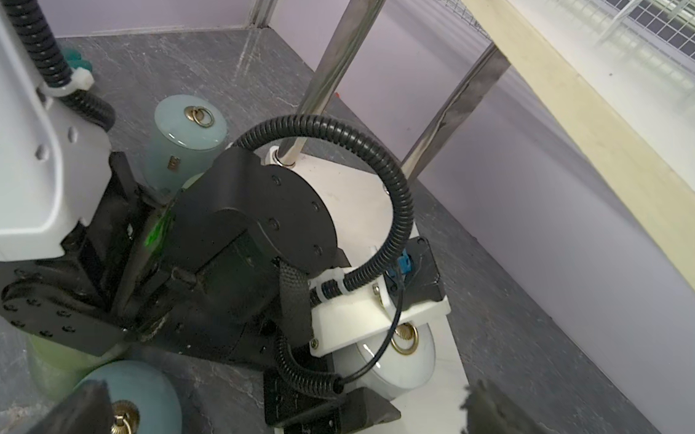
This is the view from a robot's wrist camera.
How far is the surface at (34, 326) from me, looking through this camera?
0.162 m
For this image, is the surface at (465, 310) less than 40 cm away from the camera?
nope
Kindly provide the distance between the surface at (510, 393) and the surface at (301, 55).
0.624 m
